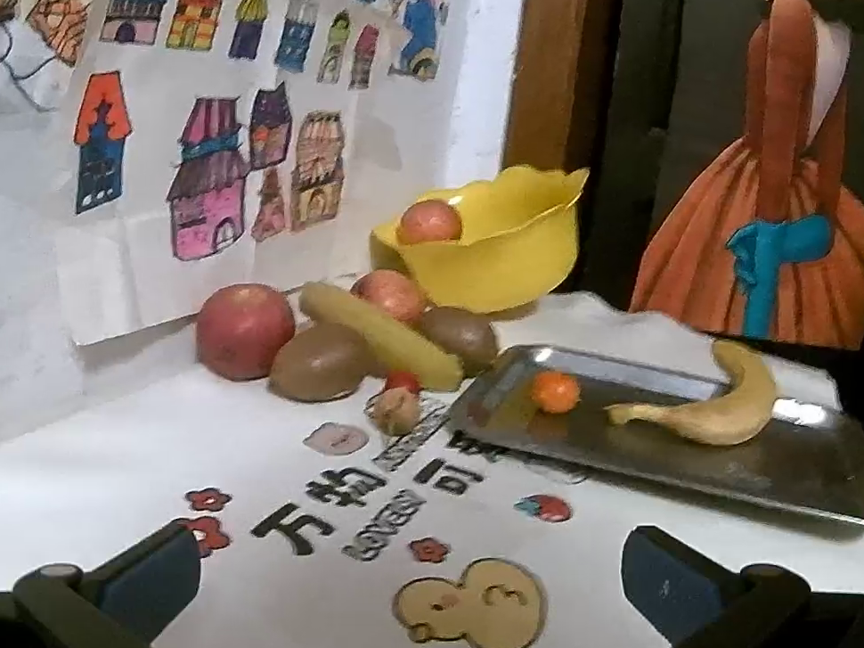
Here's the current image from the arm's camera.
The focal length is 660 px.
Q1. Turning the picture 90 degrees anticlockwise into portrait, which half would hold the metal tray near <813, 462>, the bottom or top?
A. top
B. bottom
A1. A. top

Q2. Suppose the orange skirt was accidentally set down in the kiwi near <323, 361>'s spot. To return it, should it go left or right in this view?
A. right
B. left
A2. A. right

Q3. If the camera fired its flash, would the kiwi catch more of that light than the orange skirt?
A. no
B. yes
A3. B. yes

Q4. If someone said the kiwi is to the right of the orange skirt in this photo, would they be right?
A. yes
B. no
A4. B. no

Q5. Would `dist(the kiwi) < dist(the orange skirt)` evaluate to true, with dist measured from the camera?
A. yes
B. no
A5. A. yes

